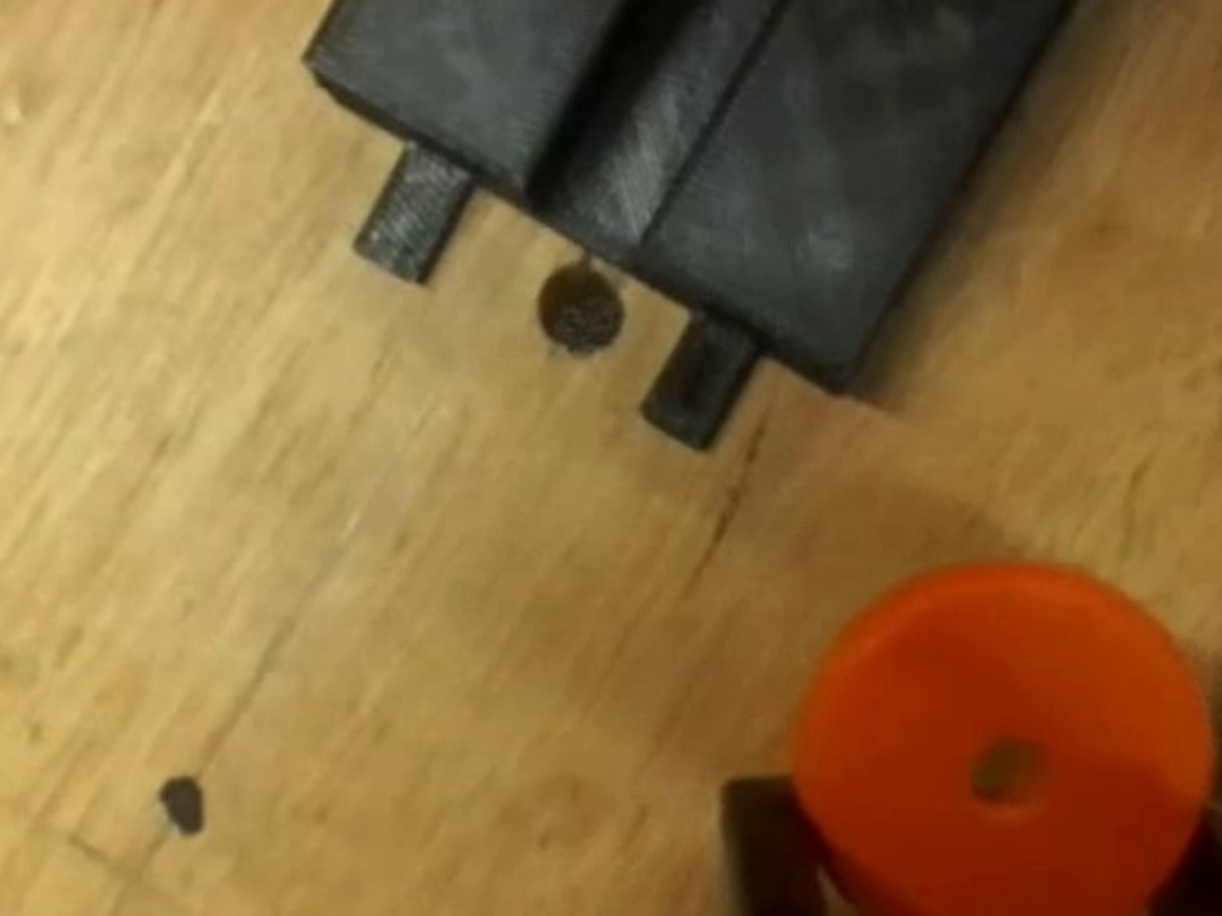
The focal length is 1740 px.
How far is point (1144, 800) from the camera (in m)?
0.158
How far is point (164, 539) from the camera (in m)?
0.190
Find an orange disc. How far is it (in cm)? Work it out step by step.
Location: (1002, 724)
Endpoints: (822, 835), (1196, 685)
Size in pixels = √((1196 − 822)² + (835 − 685)²) = 403 px
Actual size ≈ 3.7 cm
Distance from the camera = focal length × actual size ÷ size in pixels = 1740 × 3.7 ÷ 403 = 16.0 cm
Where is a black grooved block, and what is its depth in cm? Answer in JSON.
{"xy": [696, 13], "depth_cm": 17.5}
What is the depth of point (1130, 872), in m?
0.158
